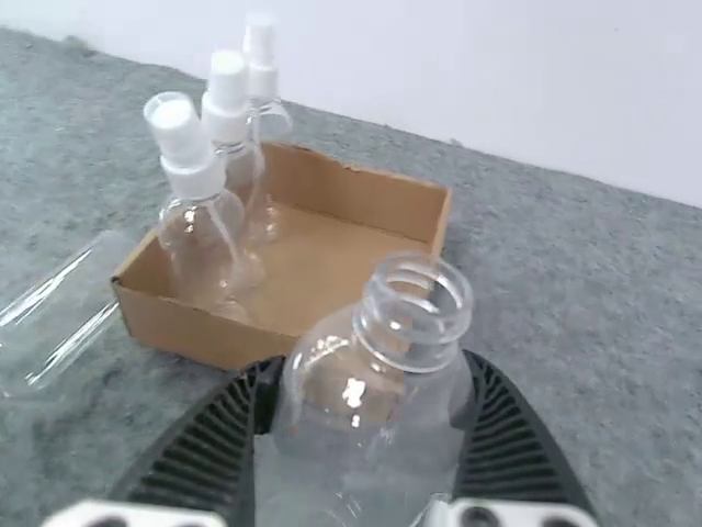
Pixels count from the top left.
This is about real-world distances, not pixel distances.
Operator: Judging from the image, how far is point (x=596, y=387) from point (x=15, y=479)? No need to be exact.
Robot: roughly 37 cm
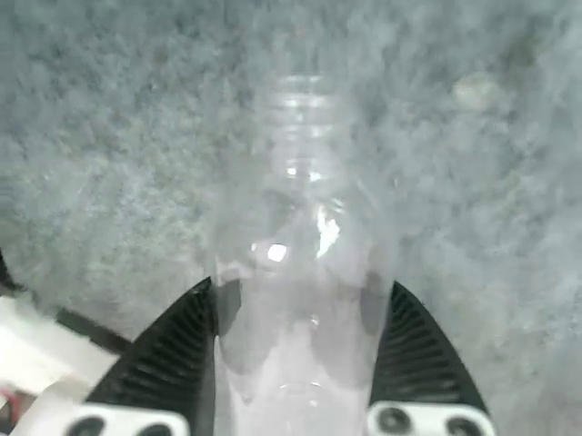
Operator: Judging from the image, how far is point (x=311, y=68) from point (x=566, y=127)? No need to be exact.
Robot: roughly 6 cm
